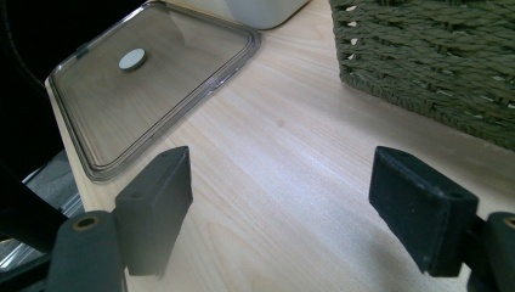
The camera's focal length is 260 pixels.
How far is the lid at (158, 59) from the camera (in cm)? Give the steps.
Physical span: about 20.4 cm
Opposite edges: (70, 134), (209, 16)
Span in the image = sqrt((209 - 70)^2 + (134 - 16)^2) = 182 px
Depth = focal length * physical span / span in the image = 260 * 20.4 / 182 = 29.1 cm
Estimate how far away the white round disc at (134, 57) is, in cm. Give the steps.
Physical span: about 3.5 cm
Opposite edges: (120, 68), (144, 51)
Span in the image = sqrt((144 - 120)^2 + (68 - 51)^2) = 29 px
Depth = focal length * physical span / span in the image = 260 * 3.5 / 29 = 31.4 cm
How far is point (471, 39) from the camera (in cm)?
10.4
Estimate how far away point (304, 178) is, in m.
0.15
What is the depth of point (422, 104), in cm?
14.4
